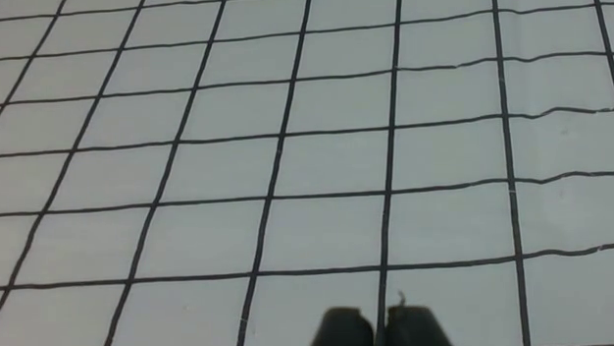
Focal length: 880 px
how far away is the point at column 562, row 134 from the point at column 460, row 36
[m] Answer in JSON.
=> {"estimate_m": 0.085}
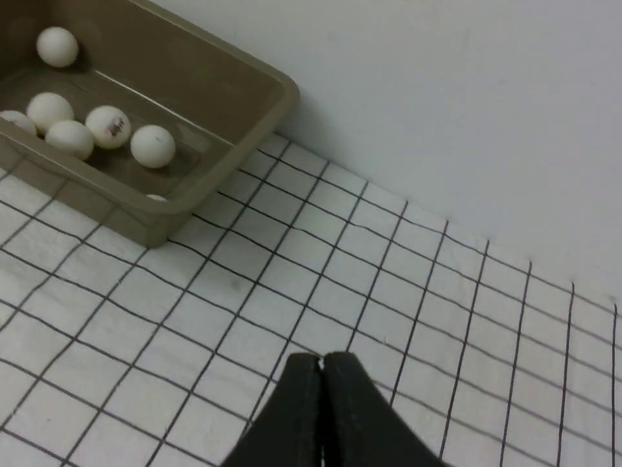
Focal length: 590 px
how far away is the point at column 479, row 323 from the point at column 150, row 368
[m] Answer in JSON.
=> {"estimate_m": 0.303}
